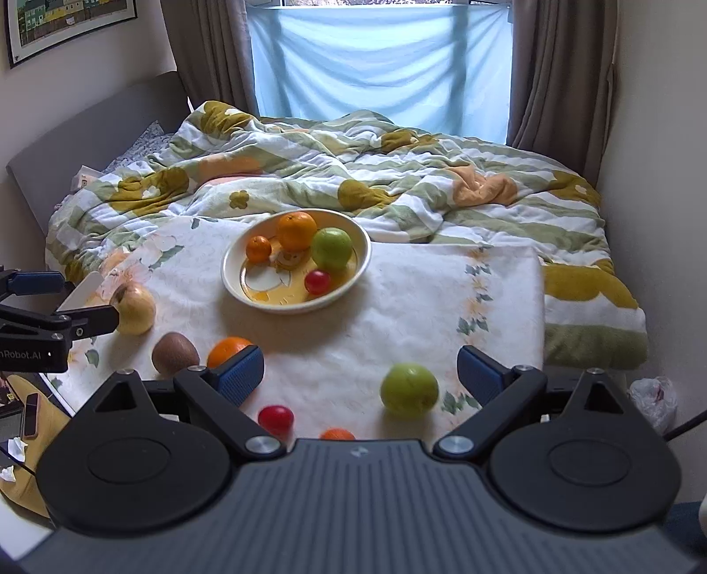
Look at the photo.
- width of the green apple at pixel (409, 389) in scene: 52 millimeters
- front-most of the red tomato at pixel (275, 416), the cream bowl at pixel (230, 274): the red tomato
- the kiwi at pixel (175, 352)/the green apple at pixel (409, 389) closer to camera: the green apple
